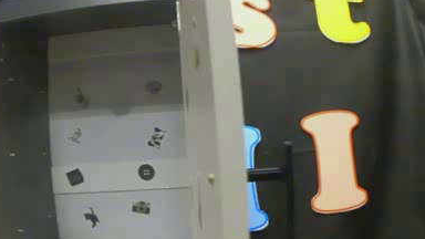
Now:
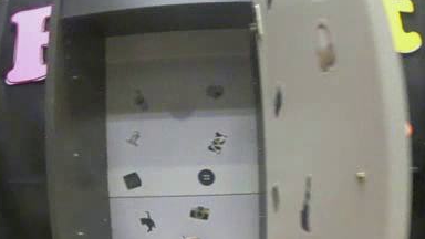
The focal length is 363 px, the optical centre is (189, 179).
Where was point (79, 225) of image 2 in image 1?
[19, 222]
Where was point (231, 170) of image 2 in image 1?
[171, 165]
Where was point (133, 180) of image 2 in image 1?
[76, 177]
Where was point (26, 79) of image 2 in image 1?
out of view
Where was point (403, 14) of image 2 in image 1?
[352, 5]
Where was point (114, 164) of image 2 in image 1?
[57, 161]
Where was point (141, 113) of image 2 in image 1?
[81, 110]
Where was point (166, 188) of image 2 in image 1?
[108, 184]
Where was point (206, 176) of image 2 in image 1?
[146, 171]
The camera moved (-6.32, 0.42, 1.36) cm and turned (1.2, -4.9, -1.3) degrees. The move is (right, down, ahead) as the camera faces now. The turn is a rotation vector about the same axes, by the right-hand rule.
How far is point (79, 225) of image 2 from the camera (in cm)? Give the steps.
In image 1: (19, 222)
Lens distortion: too large to triangulate
Depth: about 62.1 cm
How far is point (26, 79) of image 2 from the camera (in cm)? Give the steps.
In image 1: out of view, so can't triangulate
Depth: about 95.9 cm
